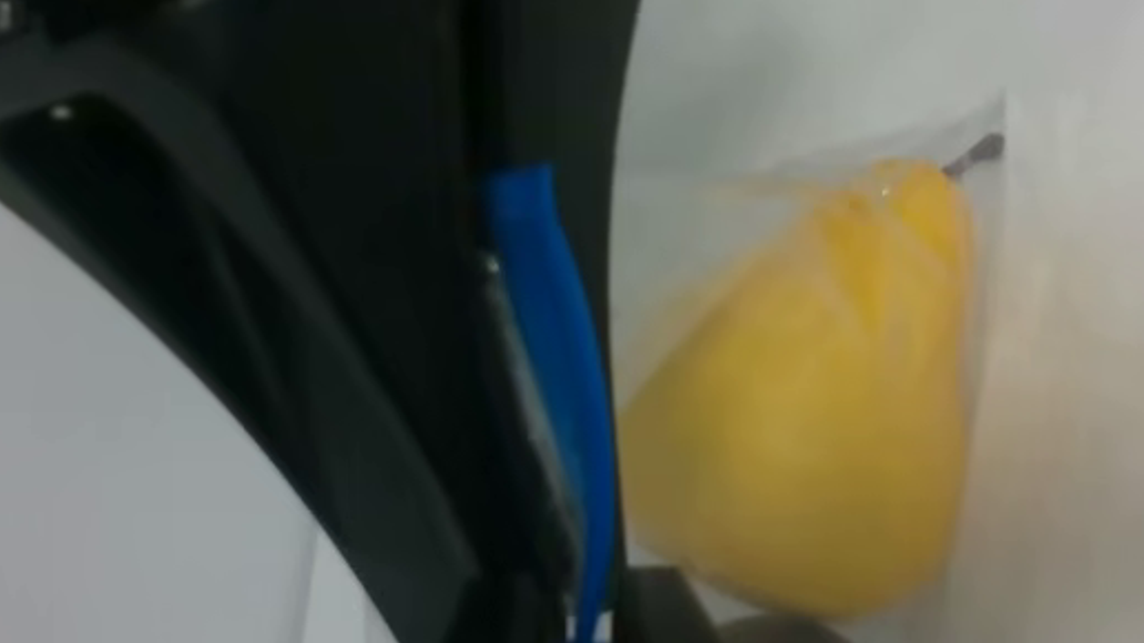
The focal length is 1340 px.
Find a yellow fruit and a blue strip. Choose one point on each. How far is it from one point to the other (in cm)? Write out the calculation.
Yellow fruit: at (819, 400), depth ≈ 22.8 cm
Blue strip: at (553, 355), depth ≈ 11.8 cm
Offset across the image ≈ 4.8 cm
Depth offset = 22.8 - 11.8 = 11.0 cm
Total distance = √(offset across the image² + depth offset²) = √(4.8² + 11.0²) = 12.0 cm
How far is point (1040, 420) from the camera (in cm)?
26.5
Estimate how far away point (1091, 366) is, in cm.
25.7
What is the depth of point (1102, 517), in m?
0.253
